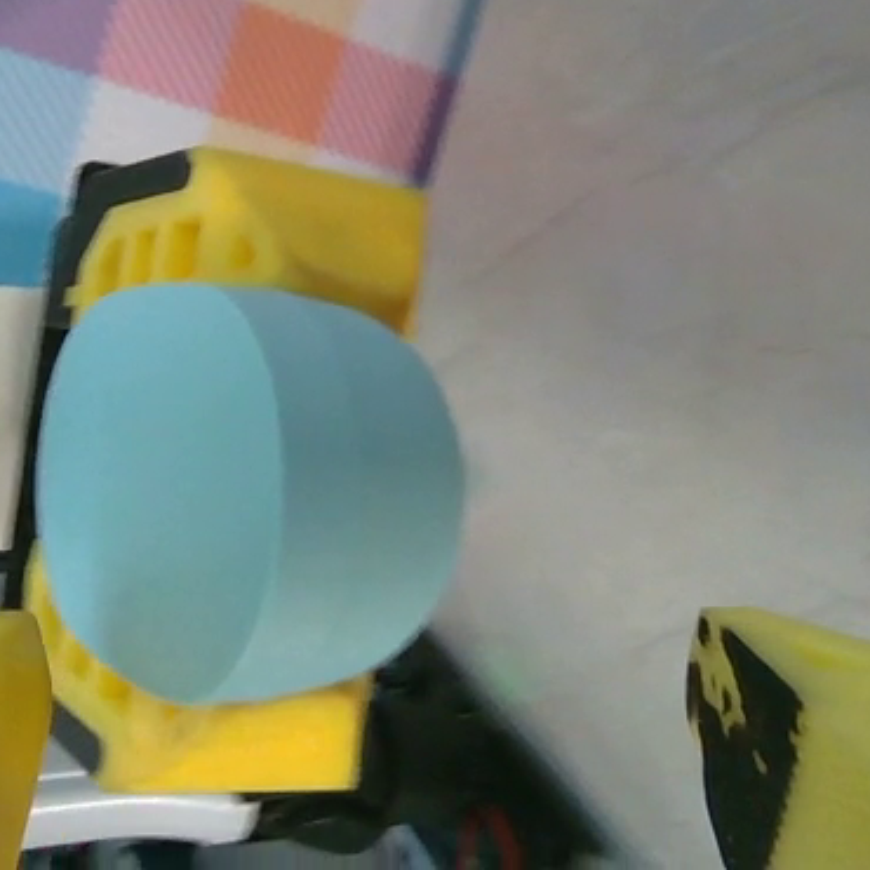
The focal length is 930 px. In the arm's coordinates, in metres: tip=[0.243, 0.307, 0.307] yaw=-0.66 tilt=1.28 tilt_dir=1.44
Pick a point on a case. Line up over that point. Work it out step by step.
Case: pixel (245, 494)
Where the gripper would land: (365, 657)
Offset right in the image ~ 0.014 m, ignoring height (the point only appears left of the landing spot because of the viewpoint)
Offset up in the image ~ 0.010 m
Image right, in the arm's axes = (cos(yaw), sin(yaw)) = (cos(-0.66), sin(-0.66)) = (0.790, -0.613)
Image up, in the arm's axes = (-sin(yaw), cos(yaw)) = (0.613, 0.790)
Move = offset right * image right + offset up * image up = 0.014 * (0.790, -0.613) + 0.010 * (0.613, 0.790) = (0.017, -0.001) m
Goal = tip + move = (0.243, 0.307) + (0.017, -0.001) = (0.260, 0.306) m
Length of the move = sqrt(0.017**2 + (-0.001)**2) = 0.017 m
Lined up before the move (within 0.02 m)? 0.017 < 0.02, so yes
